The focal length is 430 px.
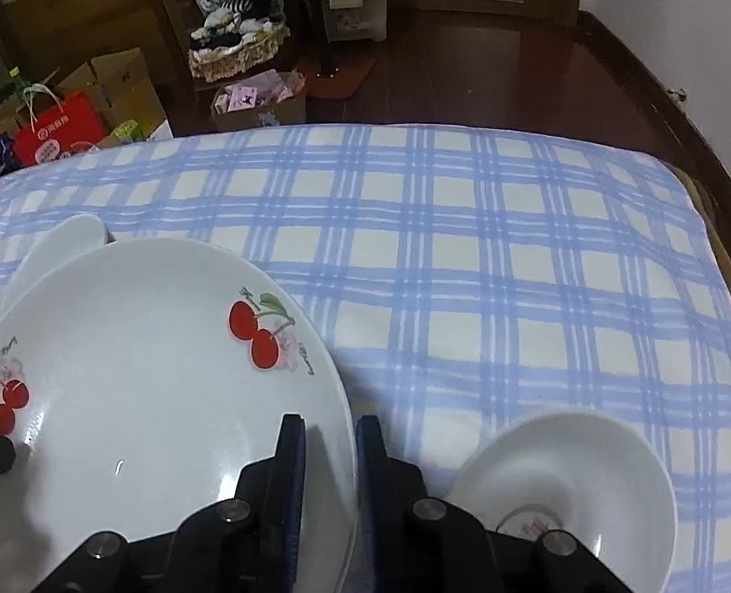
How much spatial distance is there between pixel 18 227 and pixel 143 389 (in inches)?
12.59

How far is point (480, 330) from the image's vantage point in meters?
0.228

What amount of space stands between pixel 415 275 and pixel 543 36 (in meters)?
1.747

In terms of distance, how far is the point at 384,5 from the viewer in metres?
1.179

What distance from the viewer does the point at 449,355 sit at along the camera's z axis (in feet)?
0.727

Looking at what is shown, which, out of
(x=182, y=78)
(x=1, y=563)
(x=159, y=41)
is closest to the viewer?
(x=1, y=563)

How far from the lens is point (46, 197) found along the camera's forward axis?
33.1 centimetres

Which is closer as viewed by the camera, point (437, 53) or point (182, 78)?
point (182, 78)

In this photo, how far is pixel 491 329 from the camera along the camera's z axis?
0.750ft

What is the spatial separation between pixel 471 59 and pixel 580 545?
153.0 cm

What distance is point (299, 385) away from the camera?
0.140 metres

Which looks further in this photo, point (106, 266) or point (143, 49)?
point (143, 49)

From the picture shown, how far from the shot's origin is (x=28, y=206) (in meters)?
0.329

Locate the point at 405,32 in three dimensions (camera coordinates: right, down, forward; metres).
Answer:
(0.171, -1.005, 1.394)

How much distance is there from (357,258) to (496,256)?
3.42 inches

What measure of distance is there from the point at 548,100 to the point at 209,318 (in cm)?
134.3

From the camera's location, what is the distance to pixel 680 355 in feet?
0.712

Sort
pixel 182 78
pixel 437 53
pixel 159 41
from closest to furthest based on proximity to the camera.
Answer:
pixel 159 41 → pixel 182 78 → pixel 437 53

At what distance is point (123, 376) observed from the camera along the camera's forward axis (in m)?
0.158

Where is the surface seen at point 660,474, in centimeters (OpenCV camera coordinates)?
(12.7, 7.2, 13.7)

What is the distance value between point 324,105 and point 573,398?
110.6cm

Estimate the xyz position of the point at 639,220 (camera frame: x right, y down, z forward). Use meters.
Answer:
(0.211, -0.061, 0.275)

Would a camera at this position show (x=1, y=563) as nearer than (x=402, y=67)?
Yes
